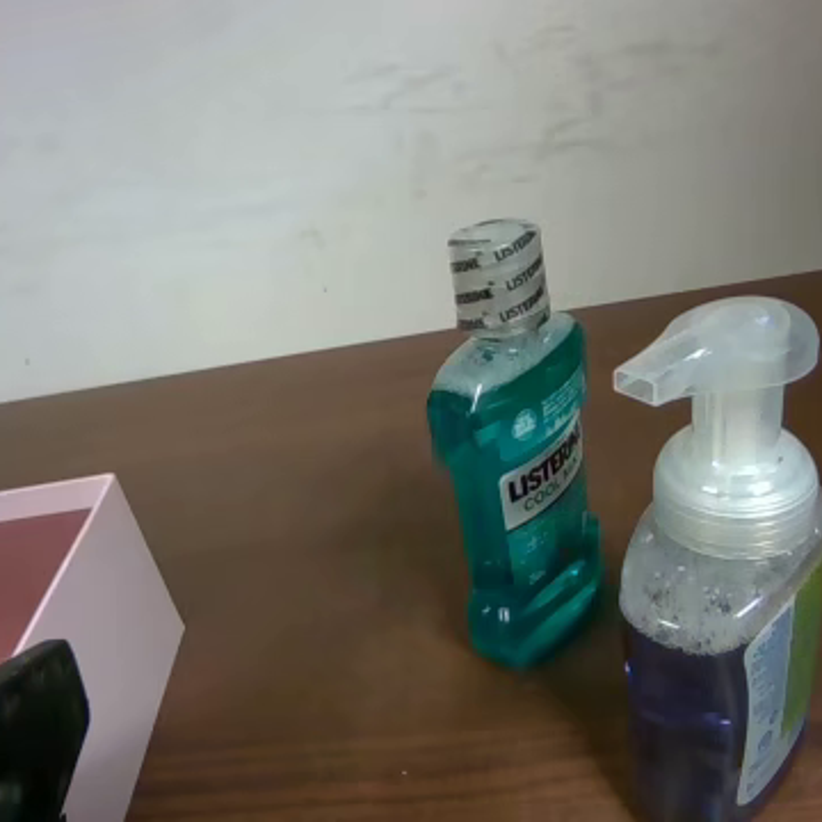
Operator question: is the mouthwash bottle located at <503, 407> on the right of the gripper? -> yes
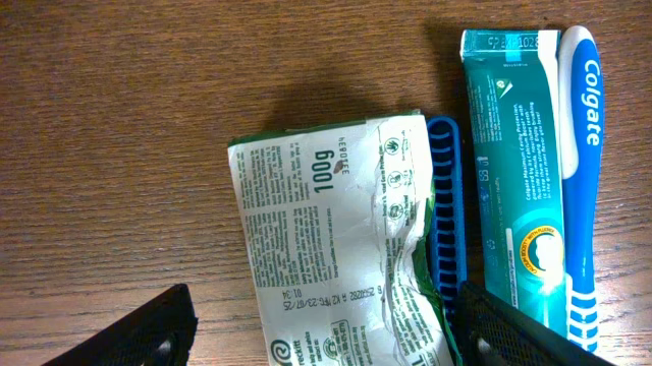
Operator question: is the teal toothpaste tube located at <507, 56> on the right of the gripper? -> yes
